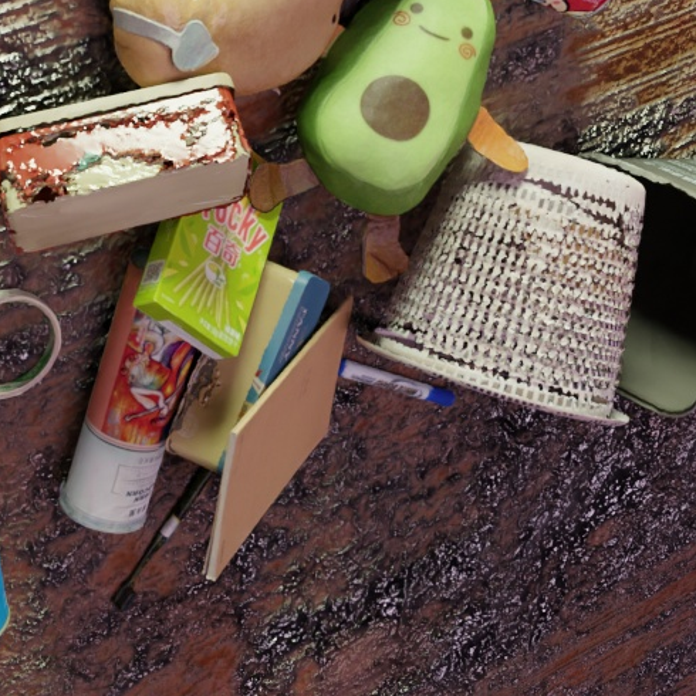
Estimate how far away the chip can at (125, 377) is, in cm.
100.2
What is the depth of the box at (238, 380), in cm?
101.1
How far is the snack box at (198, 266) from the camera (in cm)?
94.5
